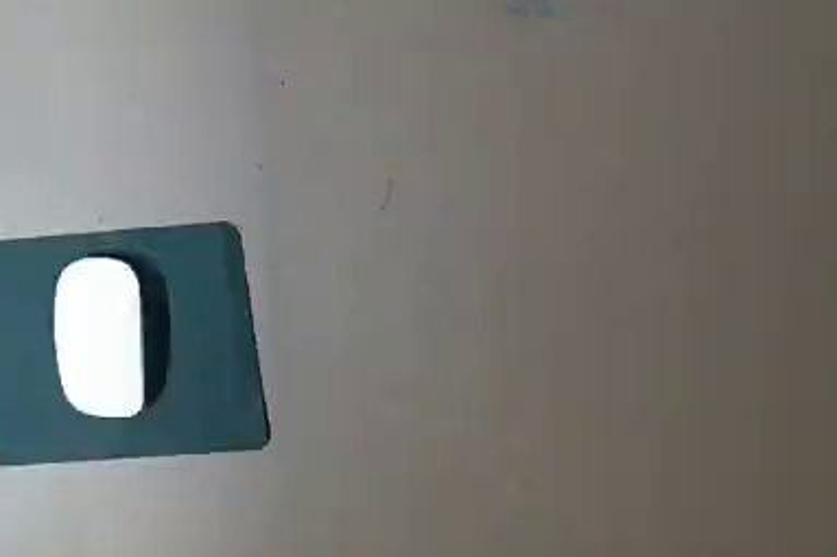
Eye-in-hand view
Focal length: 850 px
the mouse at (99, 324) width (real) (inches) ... 2.4
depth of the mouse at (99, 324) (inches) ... 22.2
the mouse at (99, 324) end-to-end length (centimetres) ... 11.0
